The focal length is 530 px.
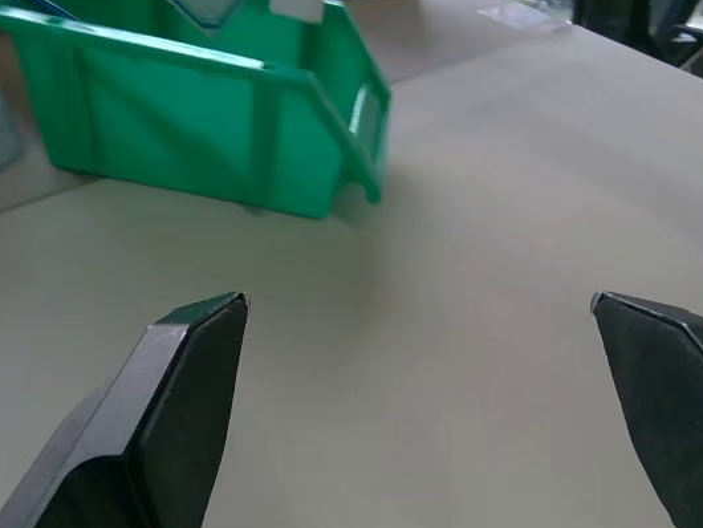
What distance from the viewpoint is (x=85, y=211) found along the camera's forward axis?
0.249m

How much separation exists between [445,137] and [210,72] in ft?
0.618

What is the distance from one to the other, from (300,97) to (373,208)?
83mm

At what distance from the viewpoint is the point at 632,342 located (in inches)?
3.52

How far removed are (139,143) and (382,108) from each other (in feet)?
0.453

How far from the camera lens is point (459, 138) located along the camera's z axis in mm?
362

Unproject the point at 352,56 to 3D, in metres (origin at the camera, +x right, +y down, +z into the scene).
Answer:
(0.001, -0.116, 0.296)

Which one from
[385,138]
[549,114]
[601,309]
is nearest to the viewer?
[601,309]

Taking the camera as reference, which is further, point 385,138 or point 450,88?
point 450,88

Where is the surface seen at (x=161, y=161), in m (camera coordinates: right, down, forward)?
(-0.087, -0.047, 0.246)

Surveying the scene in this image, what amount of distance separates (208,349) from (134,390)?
16 millimetres

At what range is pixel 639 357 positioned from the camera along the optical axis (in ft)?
0.284

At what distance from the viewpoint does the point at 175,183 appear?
256 millimetres

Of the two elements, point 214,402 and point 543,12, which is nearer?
point 214,402

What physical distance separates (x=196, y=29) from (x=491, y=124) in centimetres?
21.2

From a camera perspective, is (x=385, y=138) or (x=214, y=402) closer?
(x=214, y=402)

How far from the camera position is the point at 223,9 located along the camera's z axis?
0.939 feet

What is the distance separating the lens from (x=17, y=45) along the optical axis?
8.64 inches

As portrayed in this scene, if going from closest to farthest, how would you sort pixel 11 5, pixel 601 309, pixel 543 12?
pixel 601 309, pixel 11 5, pixel 543 12

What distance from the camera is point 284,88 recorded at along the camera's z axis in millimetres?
216

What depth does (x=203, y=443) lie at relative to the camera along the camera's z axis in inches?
3.05

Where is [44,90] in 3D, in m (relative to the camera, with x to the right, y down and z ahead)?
(-0.130, -0.074, 0.230)
